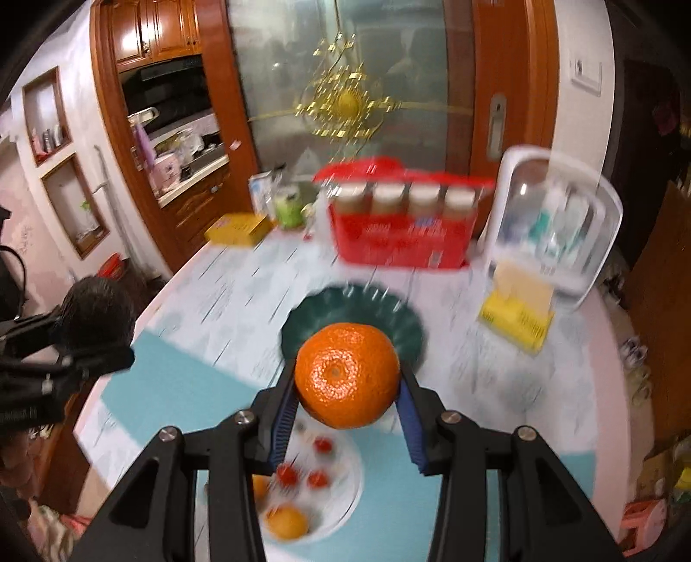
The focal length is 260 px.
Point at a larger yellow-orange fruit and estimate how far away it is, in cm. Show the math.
Pixel: (346, 367)
Opposite edges: (295, 375), (399, 375)
Apparent size = 399 - 295 = 104 px
Real size ≈ 4.2 cm
Distance = focal length · real size / apparent size = 260 · 4.2 / 104 = 10.5 cm
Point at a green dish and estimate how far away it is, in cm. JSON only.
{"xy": [370, 305], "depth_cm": 49.2}
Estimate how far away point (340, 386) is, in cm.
9.7
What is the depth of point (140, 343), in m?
0.485
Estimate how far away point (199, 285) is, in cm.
60.4
